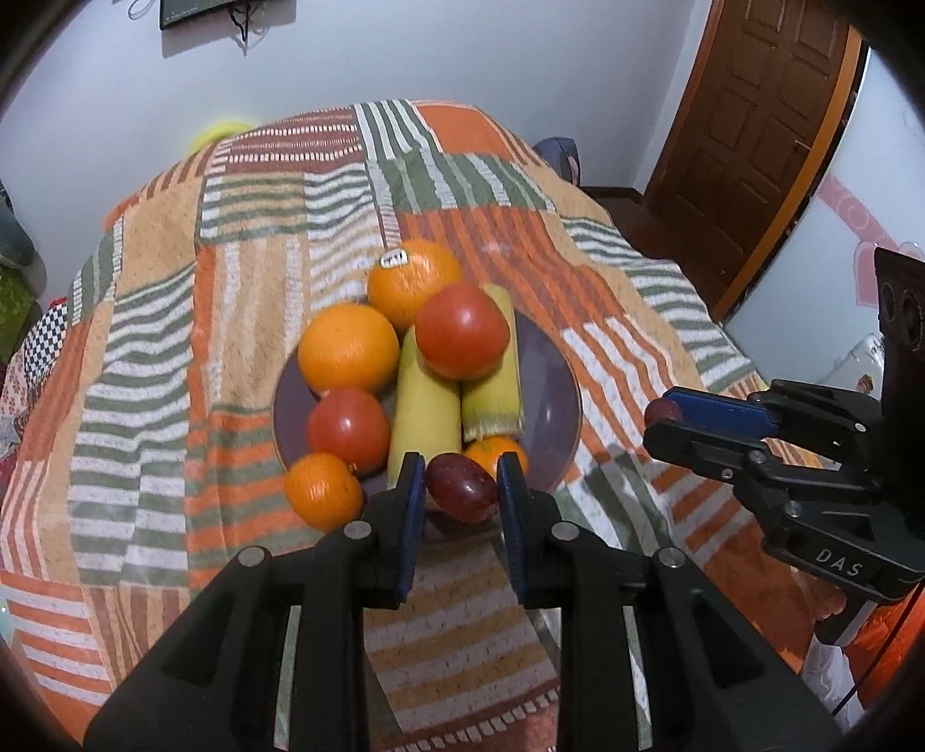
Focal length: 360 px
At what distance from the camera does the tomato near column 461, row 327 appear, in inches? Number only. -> 6.7
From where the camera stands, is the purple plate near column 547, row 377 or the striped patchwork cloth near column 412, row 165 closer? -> purple plate
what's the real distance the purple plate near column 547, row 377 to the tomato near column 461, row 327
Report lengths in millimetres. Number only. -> 87
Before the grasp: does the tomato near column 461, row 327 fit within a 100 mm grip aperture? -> yes
